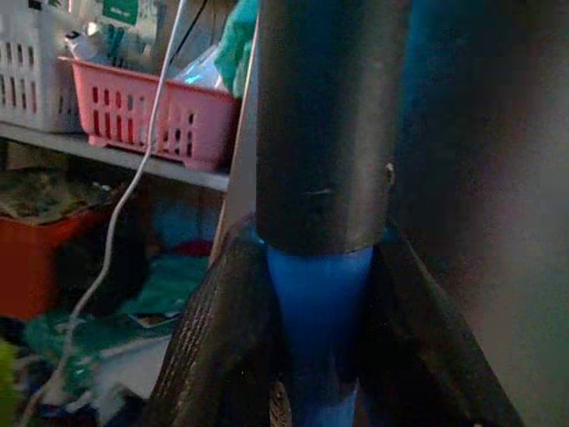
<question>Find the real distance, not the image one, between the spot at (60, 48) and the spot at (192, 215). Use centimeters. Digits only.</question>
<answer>47.9</answer>
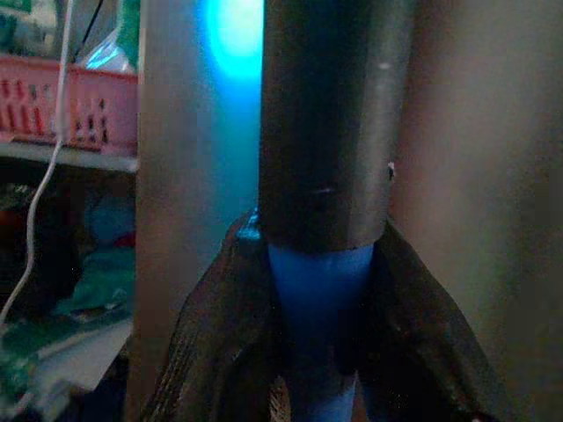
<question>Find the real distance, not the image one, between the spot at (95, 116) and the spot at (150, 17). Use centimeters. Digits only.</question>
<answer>32.3</answer>
